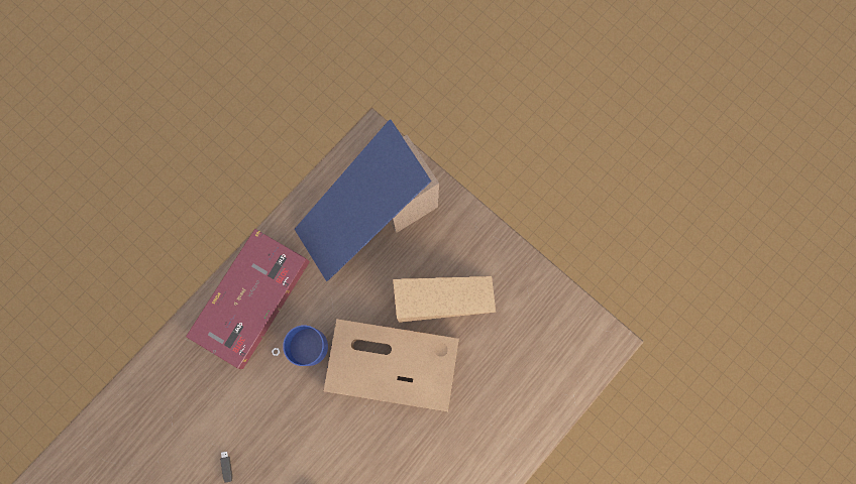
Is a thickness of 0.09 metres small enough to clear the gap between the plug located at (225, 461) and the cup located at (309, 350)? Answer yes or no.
Yes.

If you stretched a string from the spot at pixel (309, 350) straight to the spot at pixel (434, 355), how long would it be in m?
Approx. 0.17 metres.

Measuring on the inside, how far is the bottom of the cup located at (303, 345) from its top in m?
Approx. 0.04 metres.

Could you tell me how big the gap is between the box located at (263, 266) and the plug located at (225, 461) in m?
Approx. 0.11 metres.

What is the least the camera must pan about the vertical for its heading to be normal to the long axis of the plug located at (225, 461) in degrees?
Approx. 79 deg.

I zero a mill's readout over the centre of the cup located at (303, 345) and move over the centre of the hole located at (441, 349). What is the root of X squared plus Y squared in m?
Approx. 0.18 metres.

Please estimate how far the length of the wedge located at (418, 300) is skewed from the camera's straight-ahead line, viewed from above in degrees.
Approx. 84 deg.

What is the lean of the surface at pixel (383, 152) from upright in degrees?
Approx. 41 deg.

